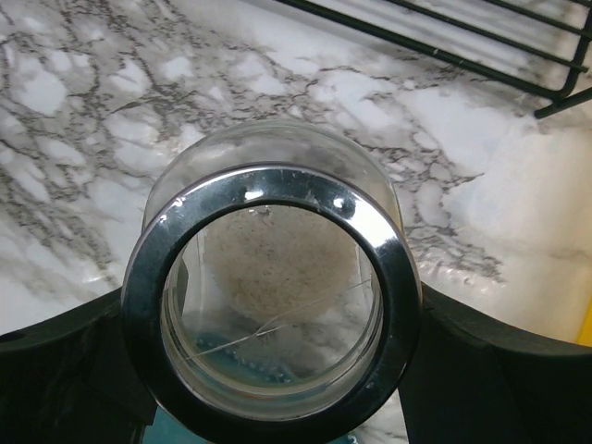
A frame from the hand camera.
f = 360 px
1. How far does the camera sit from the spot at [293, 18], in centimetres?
Maybe 18.4 centimetres.
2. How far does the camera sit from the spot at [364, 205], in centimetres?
Maybe 8.7 centimetres.
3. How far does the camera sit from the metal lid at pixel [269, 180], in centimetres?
Maybe 8.3 centimetres.
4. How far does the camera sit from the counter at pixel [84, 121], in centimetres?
Maybe 18.3 centimetres.
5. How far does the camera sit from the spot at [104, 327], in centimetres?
Maybe 8.8 centimetres.
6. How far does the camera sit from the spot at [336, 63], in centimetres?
Maybe 18.6 centimetres.
